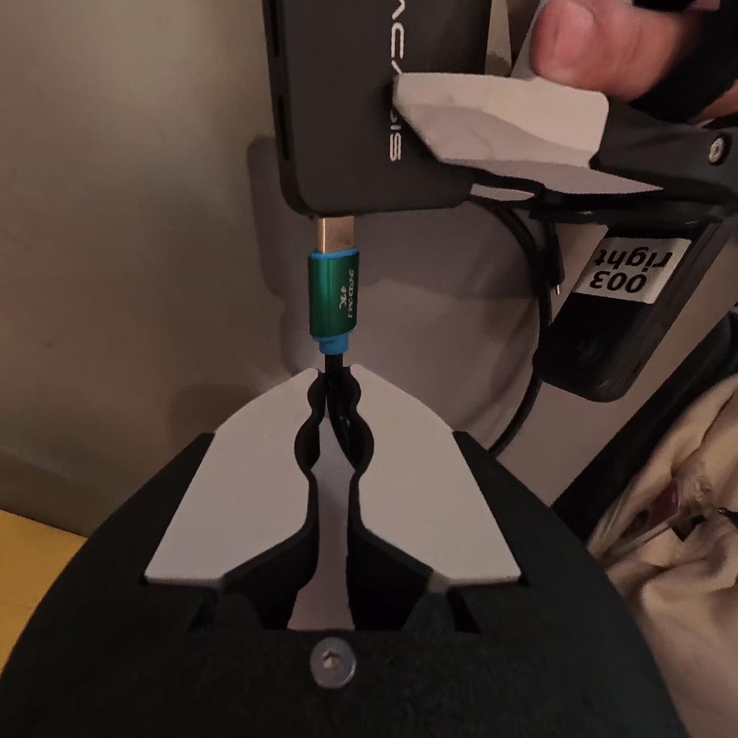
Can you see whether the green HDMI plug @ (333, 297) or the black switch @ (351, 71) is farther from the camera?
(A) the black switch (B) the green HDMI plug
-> (B) the green HDMI plug
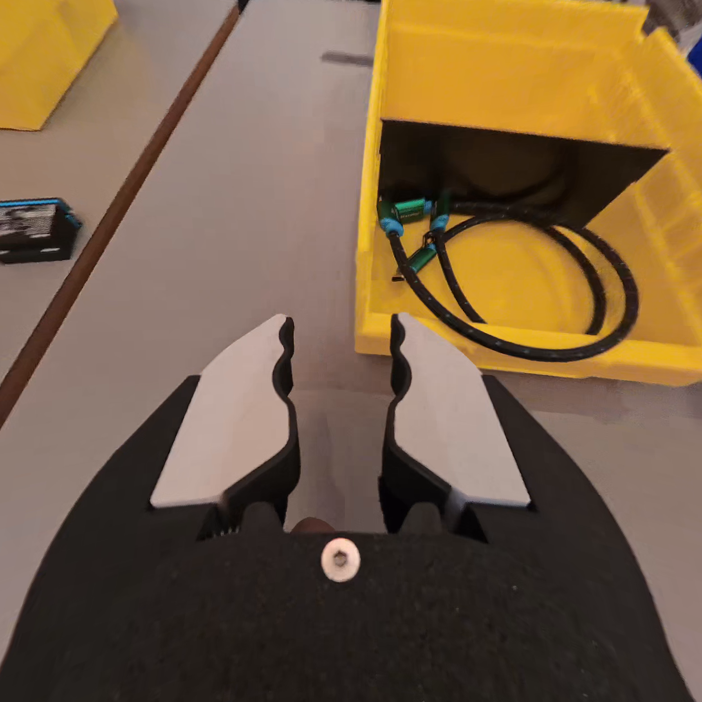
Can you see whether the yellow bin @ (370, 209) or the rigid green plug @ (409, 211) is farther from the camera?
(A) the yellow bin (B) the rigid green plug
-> (B) the rigid green plug
